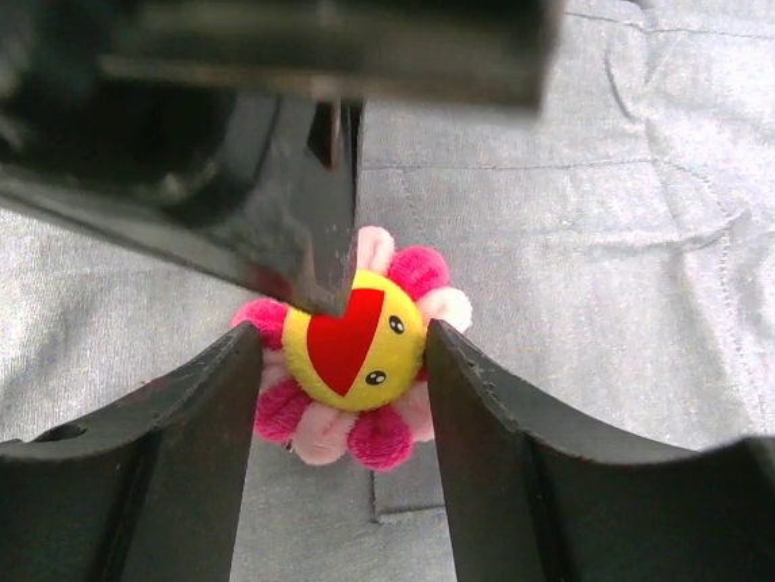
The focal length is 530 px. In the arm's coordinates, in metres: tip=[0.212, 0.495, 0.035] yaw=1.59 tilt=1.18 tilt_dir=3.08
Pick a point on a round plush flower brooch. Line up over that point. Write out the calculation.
Round plush flower brooch: pixel (344, 379)
Going straight down, the gripper lands at: (343, 333)
Offset right in the picture ≈ -0.001 m
Offset up in the picture ≈ -0.013 m
Picture right, in the arm's axes = (cos(yaw), sin(yaw)) = (cos(1.59), sin(1.59)) = (-0.019, 1.000)
Picture up, in the arm's axes = (-sin(yaw), cos(yaw)) = (-1.000, -0.019)
Move = offset right × picture right + offset up × picture up = -0.001 × (-0.019, 1.000) + (-0.013) × (-1.000, -0.019) = (0.013, -0.001) m
New position = tip + move = (0.212, 0.495) + (0.013, -0.001) = (0.225, 0.494) m
Distance to move = √(0.013² + (-0.001)²) = 0.013 m
Already lined up (within 0.02 m)? 0.013 < 0.02, so yes
